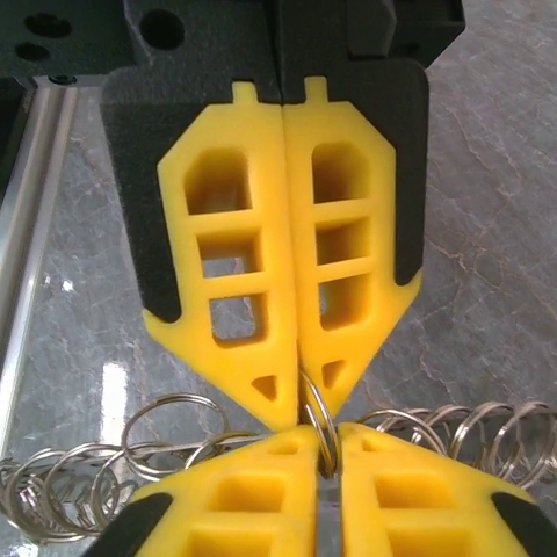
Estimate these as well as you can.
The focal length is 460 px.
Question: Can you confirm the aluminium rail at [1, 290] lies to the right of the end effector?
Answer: no

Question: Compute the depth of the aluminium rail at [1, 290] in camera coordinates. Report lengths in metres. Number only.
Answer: 0.254

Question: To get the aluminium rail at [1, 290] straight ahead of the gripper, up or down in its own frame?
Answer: down

